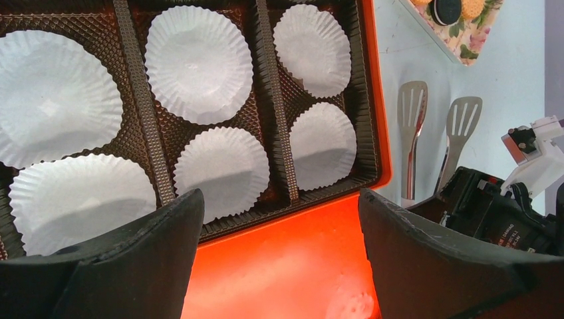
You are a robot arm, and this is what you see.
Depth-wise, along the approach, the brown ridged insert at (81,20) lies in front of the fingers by 13.6 centimetres.
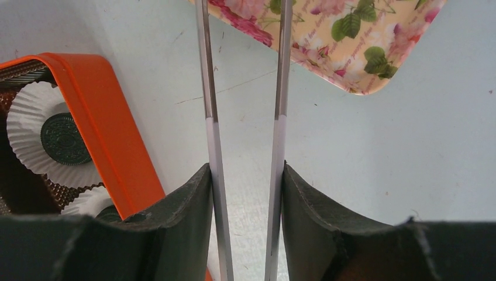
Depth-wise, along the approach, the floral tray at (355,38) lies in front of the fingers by 10.1 centimetres.
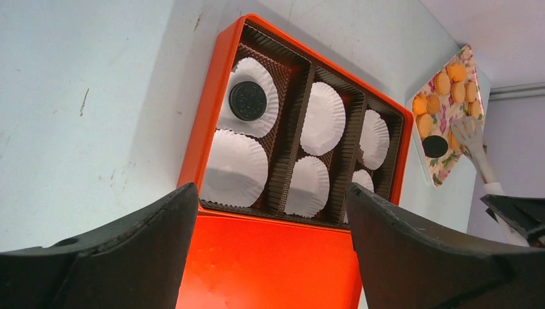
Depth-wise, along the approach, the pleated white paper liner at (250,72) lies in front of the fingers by 19.9 centimetres.
